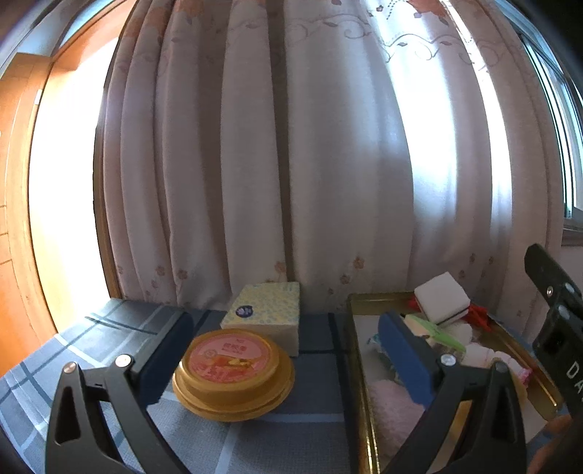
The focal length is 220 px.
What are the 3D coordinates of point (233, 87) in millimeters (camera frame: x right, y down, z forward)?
(-79, -243, 267)

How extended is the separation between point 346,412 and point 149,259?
0.385 meters

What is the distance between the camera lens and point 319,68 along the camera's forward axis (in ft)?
0.826

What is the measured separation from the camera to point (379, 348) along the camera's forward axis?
219 millimetres

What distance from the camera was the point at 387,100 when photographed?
25.3 cm

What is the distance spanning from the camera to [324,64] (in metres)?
0.248

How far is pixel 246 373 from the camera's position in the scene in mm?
165

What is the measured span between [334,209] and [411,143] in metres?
0.174

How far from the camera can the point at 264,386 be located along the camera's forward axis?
157 millimetres

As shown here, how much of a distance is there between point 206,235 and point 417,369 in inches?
13.17

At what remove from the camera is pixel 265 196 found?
1.049 ft

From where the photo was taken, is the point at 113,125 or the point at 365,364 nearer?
the point at 365,364

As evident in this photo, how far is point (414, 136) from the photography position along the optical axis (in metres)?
0.285

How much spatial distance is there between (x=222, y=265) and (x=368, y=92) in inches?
14.21

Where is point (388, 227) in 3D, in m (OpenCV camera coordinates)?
(0.157, -0.032, 0.314)

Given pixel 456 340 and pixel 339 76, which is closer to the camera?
pixel 456 340

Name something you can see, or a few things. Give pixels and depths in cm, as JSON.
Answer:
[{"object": "pale yellow patterned tissue box", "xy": [266, 310], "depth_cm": 27.3}, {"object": "blue checked bench", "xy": [310, 387], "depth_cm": 20.7}, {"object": "pink label", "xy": [233, 376], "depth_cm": 16.1}]

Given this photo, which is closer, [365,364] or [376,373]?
[376,373]
